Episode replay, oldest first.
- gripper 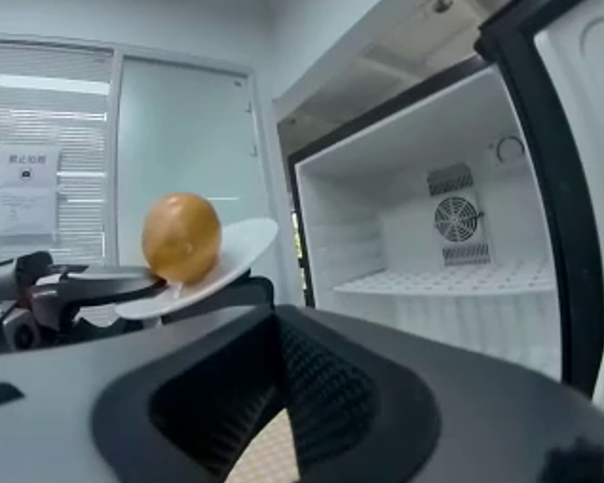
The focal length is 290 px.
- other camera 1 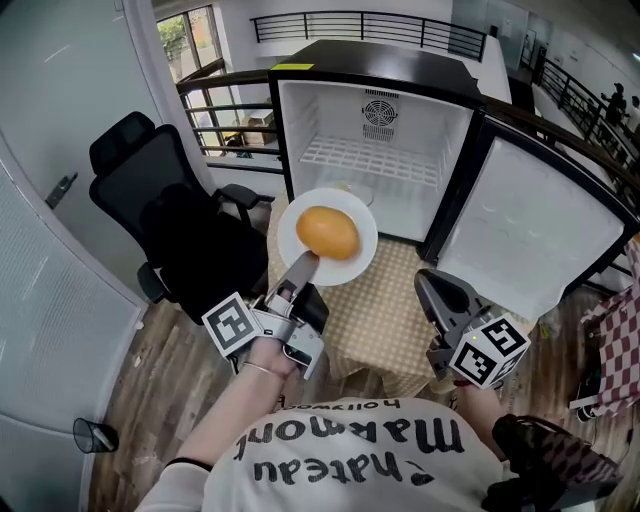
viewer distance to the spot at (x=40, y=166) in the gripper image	107 centimetres
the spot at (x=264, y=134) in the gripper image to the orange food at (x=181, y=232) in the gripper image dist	178 centimetres
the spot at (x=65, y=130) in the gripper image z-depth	114 centimetres
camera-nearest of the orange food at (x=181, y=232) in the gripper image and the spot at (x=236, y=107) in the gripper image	The orange food at (x=181, y=232) in the gripper image
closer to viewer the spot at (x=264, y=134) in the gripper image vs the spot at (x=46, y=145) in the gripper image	The spot at (x=46, y=145) in the gripper image
